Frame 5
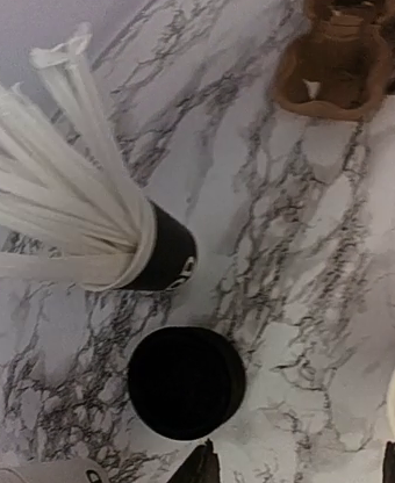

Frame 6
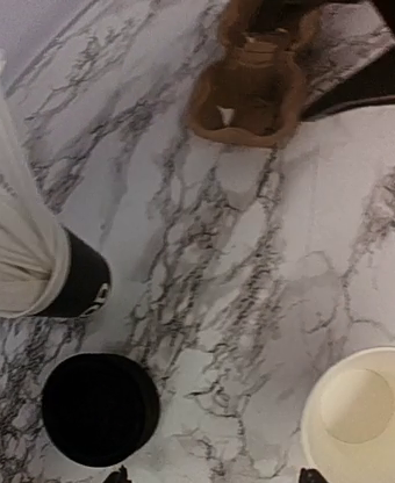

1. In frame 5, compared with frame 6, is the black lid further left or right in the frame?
Right.
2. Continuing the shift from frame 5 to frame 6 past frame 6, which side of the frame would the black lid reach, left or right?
Left.
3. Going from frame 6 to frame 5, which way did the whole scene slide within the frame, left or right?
Right.
